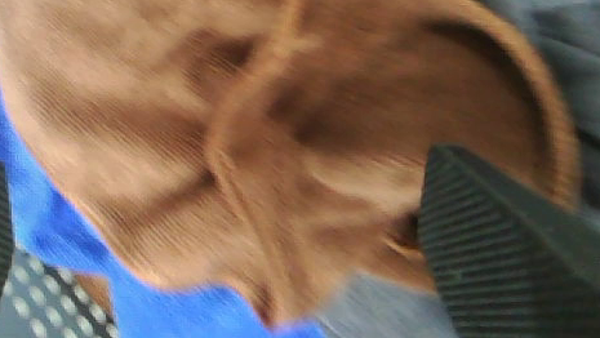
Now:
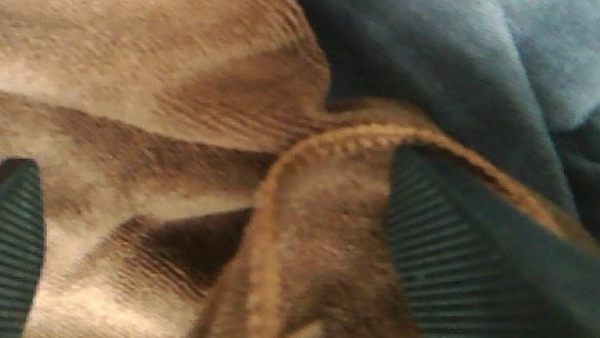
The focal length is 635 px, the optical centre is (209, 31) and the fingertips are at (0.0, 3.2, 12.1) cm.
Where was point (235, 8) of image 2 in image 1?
out of view
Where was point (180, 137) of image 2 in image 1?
out of view
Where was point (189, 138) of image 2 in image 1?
out of view
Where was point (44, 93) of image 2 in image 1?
out of view
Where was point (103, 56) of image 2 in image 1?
out of view
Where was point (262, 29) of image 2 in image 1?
out of view
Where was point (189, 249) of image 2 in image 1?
[243, 56]
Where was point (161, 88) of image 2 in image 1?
out of view
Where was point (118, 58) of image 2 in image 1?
out of view
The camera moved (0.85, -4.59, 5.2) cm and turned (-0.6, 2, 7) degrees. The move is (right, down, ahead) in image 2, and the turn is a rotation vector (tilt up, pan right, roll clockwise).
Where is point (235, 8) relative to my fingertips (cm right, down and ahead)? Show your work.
Match in image 1: out of view, so can't triangulate
Depth by eye ≈ 11.9 cm
Right of the camera = (x - centre x) · depth / focal length = (235 - 209) · 11.9 / 635 = 0.5 cm
Down from the camera = (y - centre y) · depth / focal length = (8 - 31) · 11.9 / 635 = -0.4 cm
From the fingertips = (right, down, depth) - fingertips = (0.5, -0.4, 11.9) - (0.0, 3.2, 12.1) = (0.5, -3.6, -0.2) cm
Between the fingers? no
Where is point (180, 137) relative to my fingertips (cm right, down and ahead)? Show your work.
Match in image 1: out of view, so can't triangulate
Depth by eye ≈ 11.7 cm
Right of the camera = (x - centre x) · depth / focal length = (180 - 209) · 11.7 / 635 = -0.5 cm
Down from the camera = (y - centre y) · depth / focal length = (137 - 31) · 11.7 / 635 = 2.0 cm
From the fingertips = (right, down, depth) - fingertips = (-0.5, 2.0, 11.7) - (0.0, 3.2, 12.1) = (-0.5, -1.2, -0.4) cm
Between the fingers? maybe
